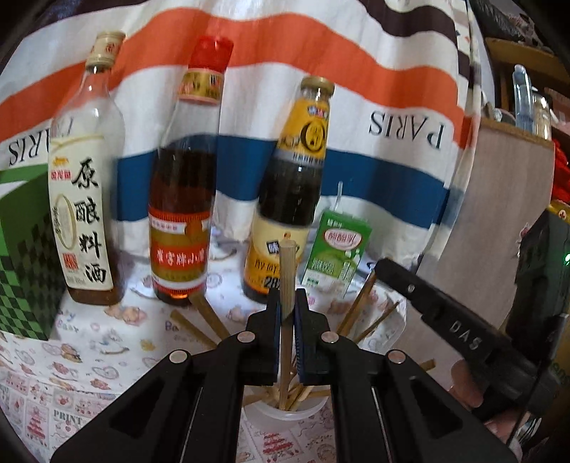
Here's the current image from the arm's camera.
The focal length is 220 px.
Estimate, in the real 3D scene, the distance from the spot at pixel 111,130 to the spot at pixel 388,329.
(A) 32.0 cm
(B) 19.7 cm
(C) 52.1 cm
C

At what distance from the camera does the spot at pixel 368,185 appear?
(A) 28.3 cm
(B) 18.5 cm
A

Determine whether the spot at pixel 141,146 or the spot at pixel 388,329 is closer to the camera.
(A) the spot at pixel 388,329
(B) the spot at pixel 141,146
B

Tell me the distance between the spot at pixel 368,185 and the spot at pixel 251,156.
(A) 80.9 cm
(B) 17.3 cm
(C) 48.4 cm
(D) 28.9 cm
B

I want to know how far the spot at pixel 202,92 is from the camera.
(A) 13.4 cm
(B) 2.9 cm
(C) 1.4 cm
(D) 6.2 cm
A

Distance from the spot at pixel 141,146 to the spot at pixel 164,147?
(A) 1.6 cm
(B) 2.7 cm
B

